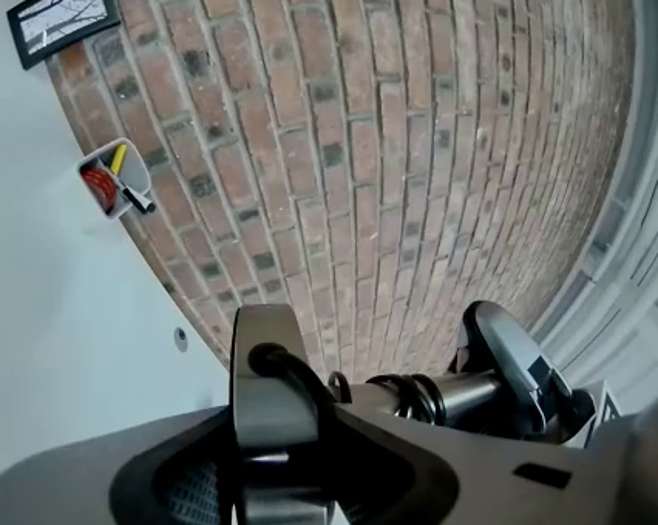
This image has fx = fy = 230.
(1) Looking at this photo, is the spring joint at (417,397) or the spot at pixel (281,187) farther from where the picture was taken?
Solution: the spot at pixel (281,187)
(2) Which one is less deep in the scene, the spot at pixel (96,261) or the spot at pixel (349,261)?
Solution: the spot at pixel (96,261)
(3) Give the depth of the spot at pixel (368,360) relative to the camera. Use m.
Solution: 0.890 m
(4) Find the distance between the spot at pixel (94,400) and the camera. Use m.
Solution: 0.162 m
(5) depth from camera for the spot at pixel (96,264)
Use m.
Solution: 0.238 m
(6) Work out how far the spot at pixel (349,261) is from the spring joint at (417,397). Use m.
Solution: 0.440 m
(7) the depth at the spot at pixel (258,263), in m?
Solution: 0.482 m
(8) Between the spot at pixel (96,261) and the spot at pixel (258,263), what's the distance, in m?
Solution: 0.306 m
